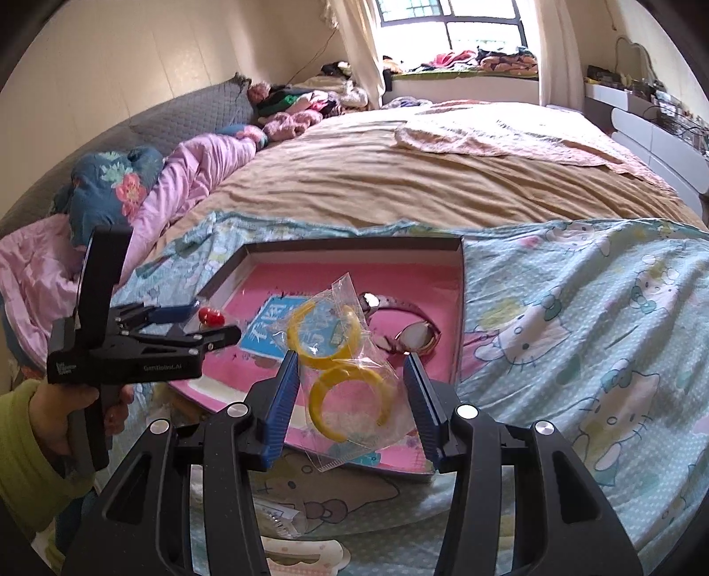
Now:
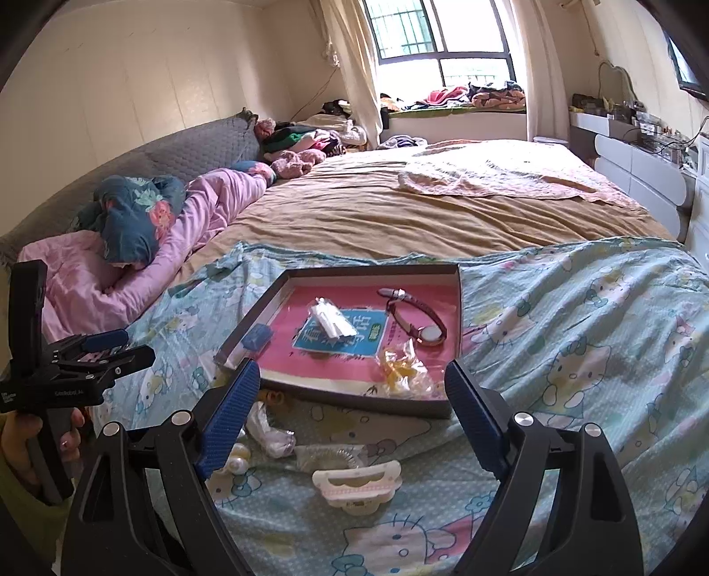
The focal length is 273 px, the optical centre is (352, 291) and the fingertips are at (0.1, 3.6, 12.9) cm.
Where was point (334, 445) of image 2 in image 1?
[262, 503]
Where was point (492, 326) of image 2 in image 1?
[507, 335]
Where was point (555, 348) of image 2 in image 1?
[593, 376]
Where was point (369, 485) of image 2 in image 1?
[299, 567]
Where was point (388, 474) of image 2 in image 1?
[325, 558]
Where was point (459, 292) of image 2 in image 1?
[462, 277]
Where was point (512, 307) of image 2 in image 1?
[538, 306]
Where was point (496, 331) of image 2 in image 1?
[513, 344]
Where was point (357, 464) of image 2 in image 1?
[290, 532]
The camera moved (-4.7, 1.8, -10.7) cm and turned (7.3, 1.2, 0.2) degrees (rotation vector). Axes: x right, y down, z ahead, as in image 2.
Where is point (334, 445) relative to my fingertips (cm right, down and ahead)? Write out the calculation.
In image 1: (262, 503)
Lens distortion: too large to triangulate
Depth ≈ 22.2 cm
Right of the camera ≈ -1.7 cm
Down from the camera ≈ 14.2 cm
From the fingertips = (right, down, depth) − fingertips = (-1.7, 14.2, 22.2) − (0.1, 3.6, 12.9) = (-1.8, 10.6, 9.3) cm
Between the fingers? no
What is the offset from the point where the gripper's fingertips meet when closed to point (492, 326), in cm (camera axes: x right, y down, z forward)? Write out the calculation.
In image 1: (507, 335)
Lens distortion: large, but it has little effect on this depth
Without the rotation = (507, 335) rotated by (-7.3, -1.2, -0.2) degrees = (504, 370)
Disparity in y = 370 − 326 = 44 px
Pixels from centre = 370 − 291 = 79 px
Depth = (focal length × move down − pixels from centre × move ahead) / disparity = (273 × 1.8 − 79 × (-10.7)) / 44 = (491.4 − (-845.3)) / 44 = 1336.7 / 44 = 30.4 cm
Right of the camera ≈ 17.3 cm
Down from the camera ≈ 4.3 cm
From the fingertips = (right, down, depth) − fingertips = (17.3, 4.3, 30.4) − (0.1, 3.6, 12.9) = (17.2, 0.7, 17.5) cm
Between the fingers? no
